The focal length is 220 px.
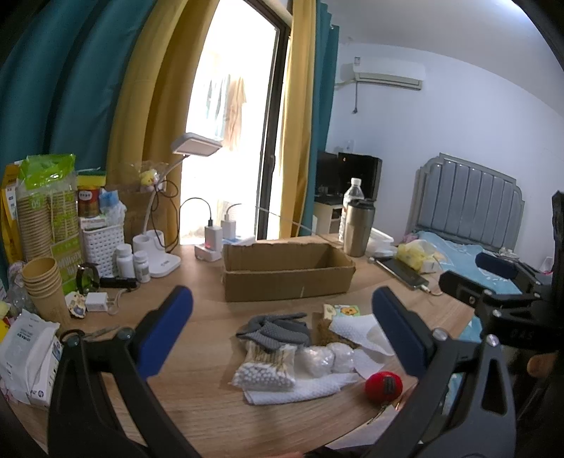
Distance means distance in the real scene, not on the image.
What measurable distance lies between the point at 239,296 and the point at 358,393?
0.851ft

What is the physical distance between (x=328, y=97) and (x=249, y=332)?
1950 mm

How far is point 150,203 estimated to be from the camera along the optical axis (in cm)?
41.9

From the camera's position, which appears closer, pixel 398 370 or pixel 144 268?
pixel 398 370

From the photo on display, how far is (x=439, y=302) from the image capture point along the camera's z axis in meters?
0.382

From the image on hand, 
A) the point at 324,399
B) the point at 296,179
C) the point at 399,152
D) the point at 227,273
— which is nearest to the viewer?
the point at 324,399

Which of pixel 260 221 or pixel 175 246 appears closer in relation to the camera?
pixel 175 246

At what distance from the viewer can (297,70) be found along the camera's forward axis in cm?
102.6

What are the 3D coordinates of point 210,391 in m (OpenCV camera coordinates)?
(-0.082, 0.194, 0.192)

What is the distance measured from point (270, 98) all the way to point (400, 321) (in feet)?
4.977

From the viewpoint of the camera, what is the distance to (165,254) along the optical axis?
48.9cm

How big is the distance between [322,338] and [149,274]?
0.356 meters

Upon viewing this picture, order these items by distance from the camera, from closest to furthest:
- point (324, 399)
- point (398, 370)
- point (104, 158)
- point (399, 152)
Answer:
point (324, 399)
point (398, 370)
point (104, 158)
point (399, 152)

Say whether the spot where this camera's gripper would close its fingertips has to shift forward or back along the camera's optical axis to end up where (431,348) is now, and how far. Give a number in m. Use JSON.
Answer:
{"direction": "back", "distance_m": 0.074}

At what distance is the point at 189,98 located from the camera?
0.558 metres

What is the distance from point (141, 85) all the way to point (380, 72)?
2.361m

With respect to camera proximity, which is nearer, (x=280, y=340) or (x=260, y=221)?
(x=280, y=340)

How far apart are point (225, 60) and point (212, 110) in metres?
0.538

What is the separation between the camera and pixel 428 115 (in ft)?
5.529

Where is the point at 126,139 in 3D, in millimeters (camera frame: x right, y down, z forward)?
(-434, -249, 458)

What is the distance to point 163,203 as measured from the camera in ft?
1.661

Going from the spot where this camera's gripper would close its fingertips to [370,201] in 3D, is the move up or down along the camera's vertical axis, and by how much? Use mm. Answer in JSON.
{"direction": "up", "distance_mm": 112}

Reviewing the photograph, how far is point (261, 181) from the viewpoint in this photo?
4.782 feet

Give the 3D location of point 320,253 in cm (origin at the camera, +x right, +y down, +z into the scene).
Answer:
(9.8, 6.4, 52.5)

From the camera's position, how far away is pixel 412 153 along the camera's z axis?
6.192 feet

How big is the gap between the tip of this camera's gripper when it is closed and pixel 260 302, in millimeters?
282

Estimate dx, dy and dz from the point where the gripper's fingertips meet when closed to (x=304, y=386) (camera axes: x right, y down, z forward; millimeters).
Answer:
(28, 152, 73)
